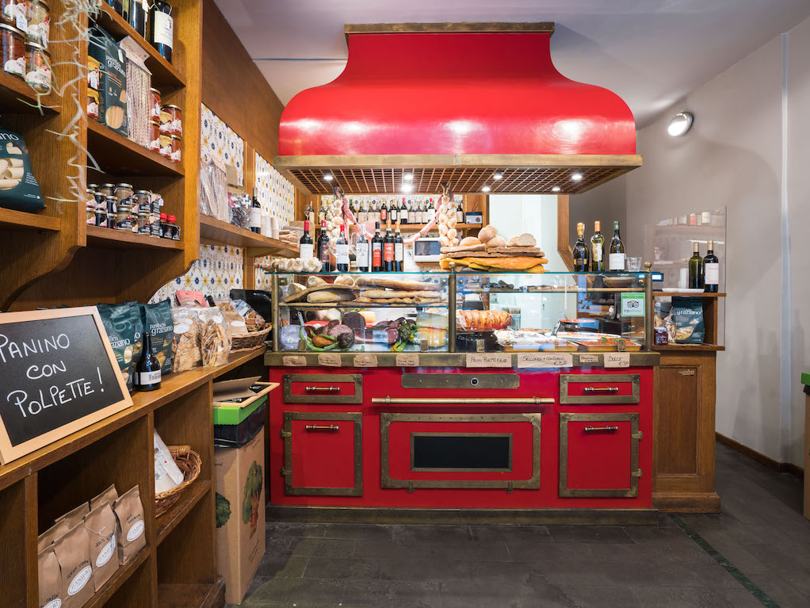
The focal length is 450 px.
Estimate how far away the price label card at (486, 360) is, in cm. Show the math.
Edge pixels: (465, 360), (511, 360)
Actual span ≈ 27.9 cm
Span in pixels = 511 - 465 = 46 px
Depth = focal length * actual span / span in pixels = 450 * 27.9 / 46 = 272.9 cm
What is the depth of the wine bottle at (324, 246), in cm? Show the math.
Edge pixels: (322, 221), (329, 272)
Actual span ≈ 35.5 cm
Span in pixels = sqrt((329 - 322)^2 + (272 - 221)^2) = 51 px
Depth = focal length * actual span / span in pixels = 450 * 35.5 / 51 = 313.2 cm
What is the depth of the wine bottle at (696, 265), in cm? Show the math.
Edge pixels: (696, 242), (695, 288)
Actual span ≈ 33.5 cm
Span in pixels = sqrt((696 - 695)^2 + (288 - 242)^2) = 46 px
Depth = focal length * actual span / span in pixels = 450 * 33.5 / 46 = 327.7 cm
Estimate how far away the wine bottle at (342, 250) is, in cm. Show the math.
Edge pixels: (341, 223), (343, 272)
Actual span ≈ 30.5 cm
Span in pixels = sqrt((343 - 341)^2 + (272 - 223)^2) = 49 px
Depth = focal length * actual span / span in pixels = 450 * 30.5 / 49 = 280.1 cm
